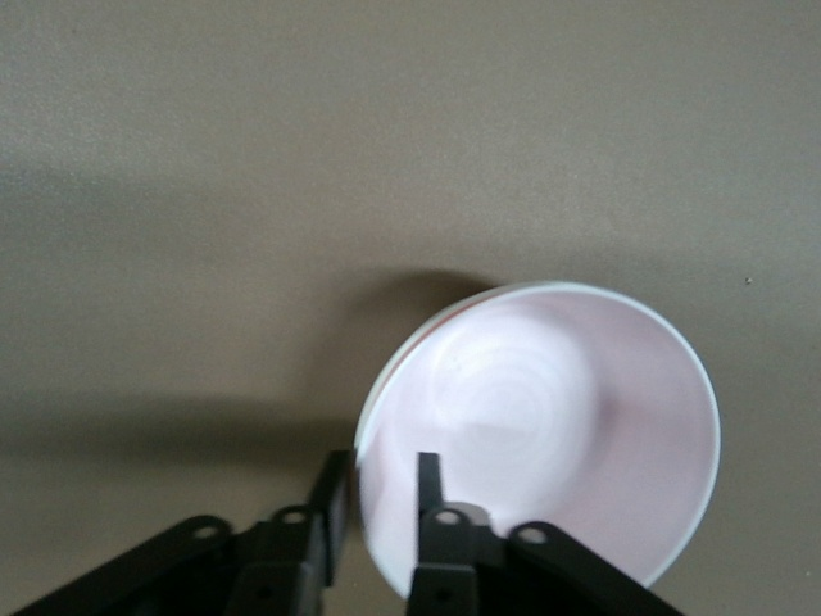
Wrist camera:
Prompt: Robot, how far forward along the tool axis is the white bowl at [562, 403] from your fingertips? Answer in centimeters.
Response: 2.9 centimeters

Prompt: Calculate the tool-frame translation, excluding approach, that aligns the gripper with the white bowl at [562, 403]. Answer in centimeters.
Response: right by 6.7 centimeters, up by 2.5 centimeters

